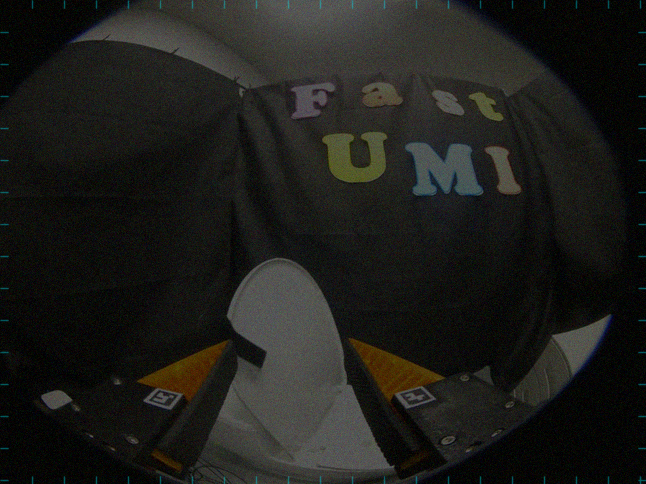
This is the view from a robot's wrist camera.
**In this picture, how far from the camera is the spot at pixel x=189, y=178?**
0.832 m

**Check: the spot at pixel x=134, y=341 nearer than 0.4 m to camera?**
No

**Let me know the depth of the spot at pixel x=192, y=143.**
0.827 m

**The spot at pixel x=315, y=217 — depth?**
1.029 m

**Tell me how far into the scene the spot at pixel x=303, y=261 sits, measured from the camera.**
1.038 m

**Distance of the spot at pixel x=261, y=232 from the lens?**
1.066 m

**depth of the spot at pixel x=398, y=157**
0.967 m

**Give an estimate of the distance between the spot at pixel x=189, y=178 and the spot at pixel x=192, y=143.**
0.202 m

